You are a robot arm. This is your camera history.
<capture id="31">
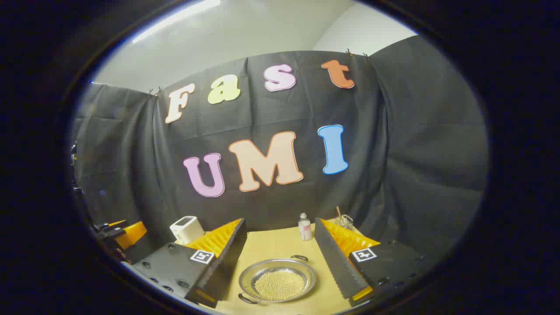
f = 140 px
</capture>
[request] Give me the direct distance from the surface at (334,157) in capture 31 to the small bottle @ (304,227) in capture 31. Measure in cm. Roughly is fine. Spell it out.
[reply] Forty-nine centimetres
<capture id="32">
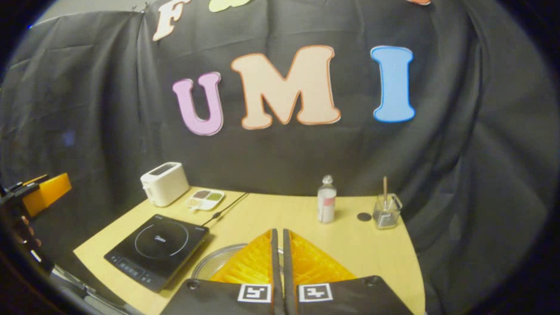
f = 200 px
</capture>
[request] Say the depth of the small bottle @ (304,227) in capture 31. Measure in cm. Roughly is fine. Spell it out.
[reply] Sixty-six centimetres
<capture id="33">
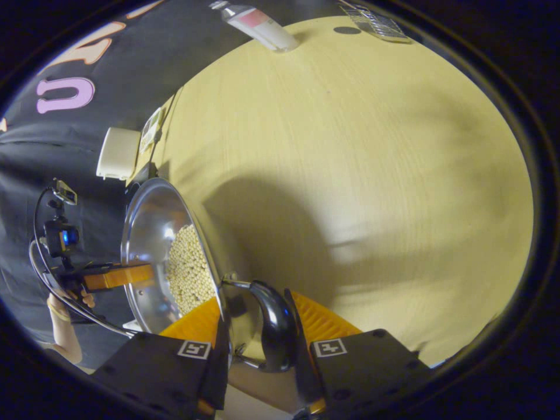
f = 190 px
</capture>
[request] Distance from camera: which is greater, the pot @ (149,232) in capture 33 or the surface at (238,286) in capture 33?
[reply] The pot @ (149,232) in capture 33
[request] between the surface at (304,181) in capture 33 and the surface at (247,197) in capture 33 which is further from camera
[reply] The surface at (247,197) in capture 33
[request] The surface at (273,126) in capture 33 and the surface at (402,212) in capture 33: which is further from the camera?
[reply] The surface at (273,126) in capture 33
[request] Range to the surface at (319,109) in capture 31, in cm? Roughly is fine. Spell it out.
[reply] Seventy-eight centimetres
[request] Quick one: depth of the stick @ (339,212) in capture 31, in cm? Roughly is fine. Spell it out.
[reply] Seventy-five centimetres
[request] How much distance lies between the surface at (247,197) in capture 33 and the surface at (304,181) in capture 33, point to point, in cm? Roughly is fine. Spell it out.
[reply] Nine centimetres
